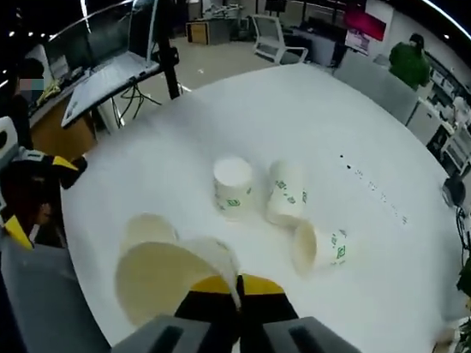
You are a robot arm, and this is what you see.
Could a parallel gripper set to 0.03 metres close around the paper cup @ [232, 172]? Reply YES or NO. NO
